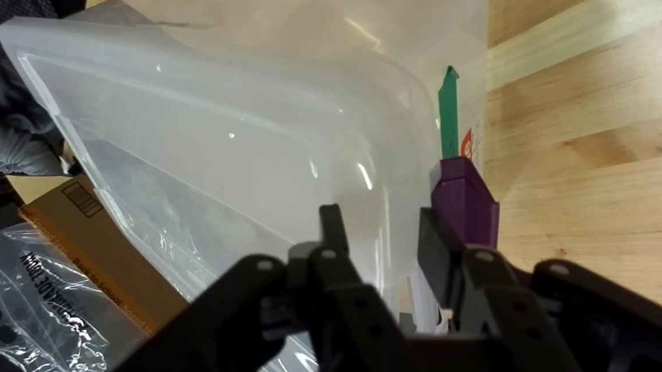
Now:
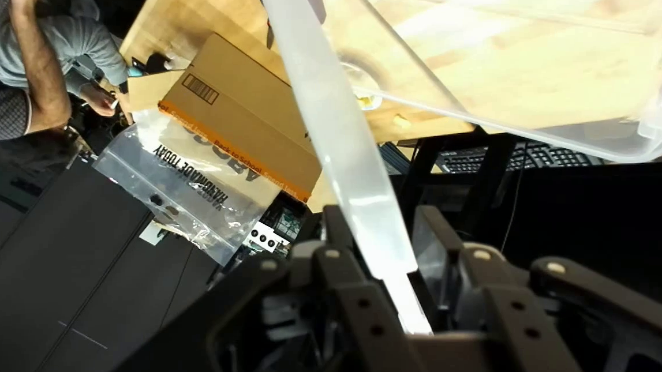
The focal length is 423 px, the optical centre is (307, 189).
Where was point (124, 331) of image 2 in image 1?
out of view
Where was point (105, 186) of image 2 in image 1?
hidden
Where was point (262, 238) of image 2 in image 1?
hidden
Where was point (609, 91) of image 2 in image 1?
hidden
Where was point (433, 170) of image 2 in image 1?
hidden
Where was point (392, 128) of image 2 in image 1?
hidden
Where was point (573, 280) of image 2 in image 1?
on the gripper
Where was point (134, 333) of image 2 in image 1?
out of view
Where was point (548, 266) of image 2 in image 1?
on the gripper
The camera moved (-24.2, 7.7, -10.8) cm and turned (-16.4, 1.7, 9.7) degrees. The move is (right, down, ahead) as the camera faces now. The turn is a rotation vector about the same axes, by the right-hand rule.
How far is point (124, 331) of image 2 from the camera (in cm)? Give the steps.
Same point in image 1: out of view, so can't triangulate
Depth: about 451.1 cm
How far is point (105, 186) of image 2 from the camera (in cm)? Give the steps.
Same point in image 1: hidden, so can't triangulate
Depth: about 480.1 cm
